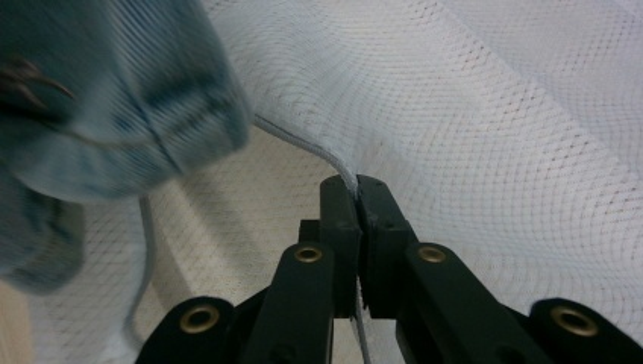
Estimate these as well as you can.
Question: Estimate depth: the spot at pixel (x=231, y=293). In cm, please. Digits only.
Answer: 17.3

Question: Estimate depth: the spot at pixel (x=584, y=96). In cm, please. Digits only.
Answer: 22.9

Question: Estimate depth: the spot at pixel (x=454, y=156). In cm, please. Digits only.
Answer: 21.1

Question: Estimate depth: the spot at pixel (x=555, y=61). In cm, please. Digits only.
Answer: 24.1

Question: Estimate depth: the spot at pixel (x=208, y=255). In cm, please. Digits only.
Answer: 18.1

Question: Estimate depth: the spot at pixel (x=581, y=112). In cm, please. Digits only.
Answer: 22.0

